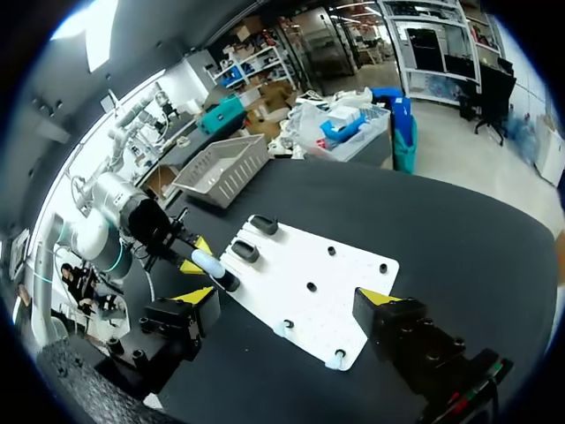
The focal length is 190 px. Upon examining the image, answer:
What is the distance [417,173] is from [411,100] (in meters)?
1.874

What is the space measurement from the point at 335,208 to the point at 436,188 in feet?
0.664

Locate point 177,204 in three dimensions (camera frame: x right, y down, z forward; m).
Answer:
(-0.433, -0.069, 0.653)

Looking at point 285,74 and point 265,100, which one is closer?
point 265,100

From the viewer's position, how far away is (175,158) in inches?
54.87

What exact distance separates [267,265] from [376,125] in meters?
0.624

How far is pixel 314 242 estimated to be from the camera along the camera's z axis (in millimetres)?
291

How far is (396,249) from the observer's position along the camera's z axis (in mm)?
234

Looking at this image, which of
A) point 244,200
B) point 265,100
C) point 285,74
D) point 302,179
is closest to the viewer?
point 302,179

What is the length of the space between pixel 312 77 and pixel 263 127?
7.058ft

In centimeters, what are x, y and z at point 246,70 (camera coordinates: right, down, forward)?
(-85.7, -327.8, 297.4)

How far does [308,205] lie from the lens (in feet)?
1.173

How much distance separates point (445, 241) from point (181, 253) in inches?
22.53

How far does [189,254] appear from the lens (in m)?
0.421

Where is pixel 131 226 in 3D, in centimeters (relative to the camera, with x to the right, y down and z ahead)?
(-22.8, 0.7, 20.4)

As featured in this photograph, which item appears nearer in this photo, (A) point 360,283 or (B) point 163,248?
(A) point 360,283

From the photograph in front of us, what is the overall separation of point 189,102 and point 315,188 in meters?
4.676

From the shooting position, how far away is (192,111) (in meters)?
3.434

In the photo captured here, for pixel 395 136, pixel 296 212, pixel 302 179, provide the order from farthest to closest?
1. pixel 395 136
2. pixel 302 179
3. pixel 296 212

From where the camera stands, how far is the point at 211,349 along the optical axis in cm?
24.5

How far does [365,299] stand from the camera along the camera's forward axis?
9.0 centimetres

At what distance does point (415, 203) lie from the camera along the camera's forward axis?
261mm

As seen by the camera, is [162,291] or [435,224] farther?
[162,291]
